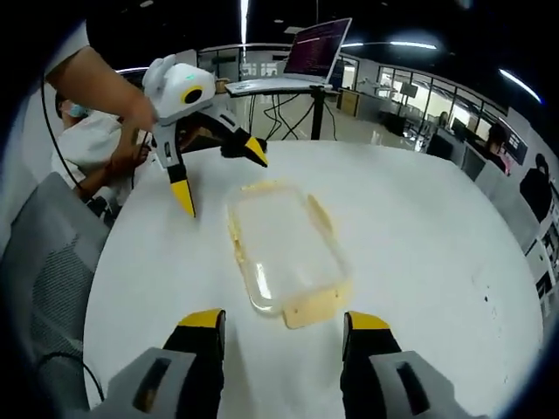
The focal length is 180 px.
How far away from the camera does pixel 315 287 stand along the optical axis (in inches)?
6.87

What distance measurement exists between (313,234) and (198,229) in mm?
147

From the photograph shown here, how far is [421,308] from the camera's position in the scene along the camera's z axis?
150mm

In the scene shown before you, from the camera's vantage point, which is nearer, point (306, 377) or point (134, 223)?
point (306, 377)

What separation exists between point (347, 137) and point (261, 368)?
3008 mm

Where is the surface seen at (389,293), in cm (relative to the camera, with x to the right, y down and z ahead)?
(12.0, 7.8, 16.7)

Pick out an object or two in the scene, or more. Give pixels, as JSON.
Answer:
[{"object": "laptop", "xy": [319, 48]}]

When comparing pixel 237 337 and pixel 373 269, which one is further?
pixel 373 269

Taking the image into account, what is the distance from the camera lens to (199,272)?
18.1 centimetres

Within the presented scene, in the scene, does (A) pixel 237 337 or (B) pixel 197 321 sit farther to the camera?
(A) pixel 237 337

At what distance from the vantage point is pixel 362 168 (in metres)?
0.354

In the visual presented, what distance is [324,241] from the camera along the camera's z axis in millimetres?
216

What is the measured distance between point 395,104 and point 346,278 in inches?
196.99

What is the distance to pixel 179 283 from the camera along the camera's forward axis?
0.170 m

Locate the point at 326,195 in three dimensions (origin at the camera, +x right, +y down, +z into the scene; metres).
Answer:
(0.071, -0.045, 0.281)

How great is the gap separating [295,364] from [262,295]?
74mm

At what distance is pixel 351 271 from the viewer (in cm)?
18.8

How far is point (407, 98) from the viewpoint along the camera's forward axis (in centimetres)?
287.5
